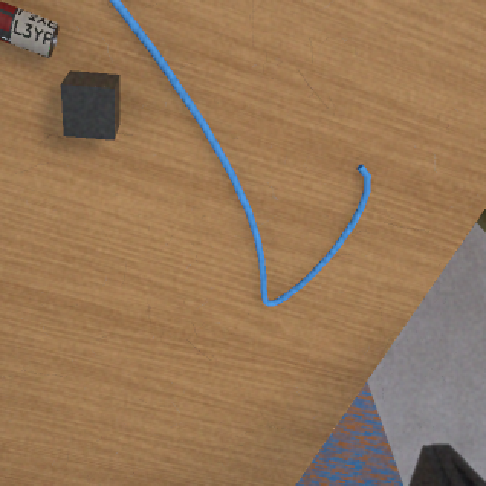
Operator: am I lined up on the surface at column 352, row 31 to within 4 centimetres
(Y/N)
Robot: N
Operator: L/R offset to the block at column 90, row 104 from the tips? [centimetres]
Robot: Left by 6.5 centimetres
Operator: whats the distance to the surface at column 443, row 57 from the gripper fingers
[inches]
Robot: 13.9 inches
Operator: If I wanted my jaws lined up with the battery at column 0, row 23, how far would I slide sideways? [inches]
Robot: Left by 4.5 inches
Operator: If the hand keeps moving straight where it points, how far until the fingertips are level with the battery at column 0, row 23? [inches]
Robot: 11.6 inches
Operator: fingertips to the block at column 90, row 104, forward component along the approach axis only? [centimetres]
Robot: 28.4 centimetres
